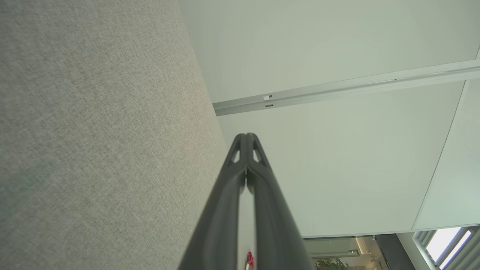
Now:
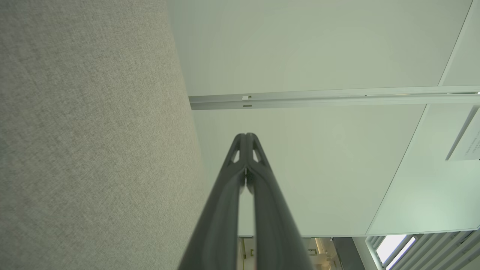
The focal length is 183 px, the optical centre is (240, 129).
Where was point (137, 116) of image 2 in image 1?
[169, 123]
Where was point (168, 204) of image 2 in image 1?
[204, 204]
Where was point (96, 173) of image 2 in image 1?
[140, 175]
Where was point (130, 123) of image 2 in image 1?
[164, 130]
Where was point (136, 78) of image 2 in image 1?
[166, 89]
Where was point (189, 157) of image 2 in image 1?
[218, 159]
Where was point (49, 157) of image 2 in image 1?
[103, 163]
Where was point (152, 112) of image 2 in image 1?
[181, 119]
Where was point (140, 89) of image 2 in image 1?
[169, 98]
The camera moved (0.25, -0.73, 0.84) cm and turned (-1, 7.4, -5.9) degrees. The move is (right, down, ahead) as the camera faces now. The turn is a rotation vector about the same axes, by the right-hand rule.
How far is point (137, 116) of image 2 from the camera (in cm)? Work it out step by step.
Same point in image 1: (169, 123)
Lens distortion: small
Corrected for the turn = (169, 123) rotated by (1, -7.4, 5.9) degrees = (141, 110)
Disparity in y = 110 - 116 = -6 px, too small to triangulate
Estimated depth ≈ 21.2 cm
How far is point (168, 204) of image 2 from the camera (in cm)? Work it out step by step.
Same point in image 1: (204, 204)
Lens distortion: small
Corrected for the turn = (204, 204) rotated by (1, -7.4, 5.9) degrees = (171, 198)
Disparity in y = 198 - 204 = -6 px, too small to triangulate
Estimated depth ≈ 27.7 cm
